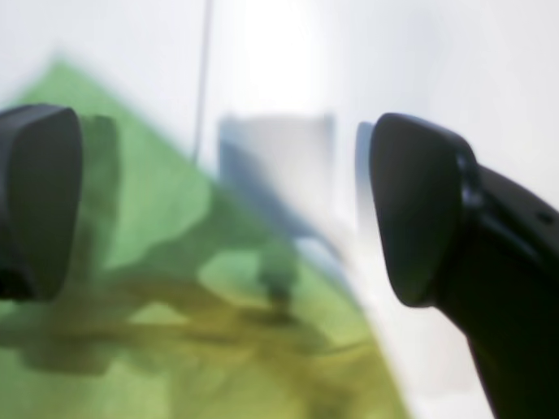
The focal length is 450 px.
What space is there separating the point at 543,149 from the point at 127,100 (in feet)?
0.420

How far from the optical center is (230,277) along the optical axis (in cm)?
14.5

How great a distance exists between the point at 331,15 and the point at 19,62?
10.0 cm

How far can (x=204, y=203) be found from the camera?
0.467 feet

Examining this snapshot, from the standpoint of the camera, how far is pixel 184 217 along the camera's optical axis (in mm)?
142

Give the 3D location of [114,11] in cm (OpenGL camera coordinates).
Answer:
(-5.2, 6.2, -13.1)

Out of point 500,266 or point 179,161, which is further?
point 179,161

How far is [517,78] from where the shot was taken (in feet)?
0.454

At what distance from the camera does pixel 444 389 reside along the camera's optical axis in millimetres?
159

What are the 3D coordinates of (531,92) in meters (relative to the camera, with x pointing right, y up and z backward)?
(0.073, 0.035, -0.139)

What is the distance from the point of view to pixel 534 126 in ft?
0.464

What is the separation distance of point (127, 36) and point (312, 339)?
114mm

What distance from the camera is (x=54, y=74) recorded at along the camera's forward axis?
134mm

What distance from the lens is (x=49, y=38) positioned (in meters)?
0.131

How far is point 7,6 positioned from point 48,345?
0.371 ft

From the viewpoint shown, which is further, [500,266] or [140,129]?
[140,129]

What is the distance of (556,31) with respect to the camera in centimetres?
13.6

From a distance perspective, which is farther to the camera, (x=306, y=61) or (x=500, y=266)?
(x=306, y=61)

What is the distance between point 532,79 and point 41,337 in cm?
17.5

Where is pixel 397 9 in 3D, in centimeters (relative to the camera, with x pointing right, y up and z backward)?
(3.4, 5.9, -13.4)

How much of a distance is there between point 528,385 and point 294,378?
0.324 feet
